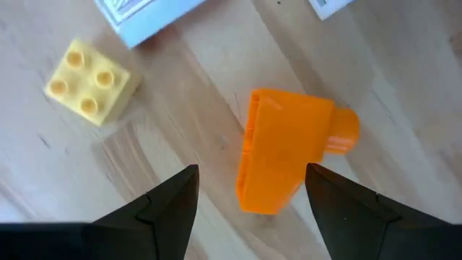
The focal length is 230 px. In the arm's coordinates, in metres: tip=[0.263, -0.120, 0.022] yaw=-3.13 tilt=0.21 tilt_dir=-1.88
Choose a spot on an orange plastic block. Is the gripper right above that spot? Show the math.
Orange plastic block: pixel (299, 128)
Where the gripper would land: (253, 169)
Gap right in the image ≈ 0.021 m
Gap up in the image ≈ 0.021 m
Image right, in the arm's axes = (cos(yaw), sin(yaw)) = (cos(-3.13), sin(-3.13)) = (-1.000, -0.012)
Image up, in the arm's axes = (-sin(yaw), cos(yaw)) = (0.012, -1.000)
Move = gap right × image right + gap up × image up = 0.021 × (-1.000, -0.012) + 0.021 × (0.012, -1.000) = (-0.021, -0.021) m
Goal = tip + move = (0.263, -0.120) + (-0.021, -0.021) = (0.242, -0.141) m
Distance to move = √((-0.021)² + (-0.021)²) = 0.030 m
Lined up (within 0.02 m)? 0.030 ≥ 0.02, so no
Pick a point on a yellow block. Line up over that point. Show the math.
Yellow block: pixel (92, 85)
Where the gripper would land: (253, 169)
Gap right in the image ≈ -0.079 m
Gap up in the image ≈ 0.042 m
Image right, in the arm's axes = (cos(yaw), sin(yaw)) = (cos(-3.13), sin(-3.13)) = (-1.000, -0.012)
Image up, in the arm's axes = (-sin(yaw), cos(yaw)) = (0.012, -1.000)
Move = gap right × image right + gap up × image up = -0.079 × (-1.000, -0.012) + 0.042 × (0.012, -1.000) = (0.080, -0.041) m
Goal = tip + move = (0.263, -0.120) + (0.080, -0.041) = (0.343, -0.161) m
Distance to move = √(0.080² + (-0.041)²) = 0.090 m
Lined up to begin with (within 0.02 m)? 0.090 ≥ 0.02, so no
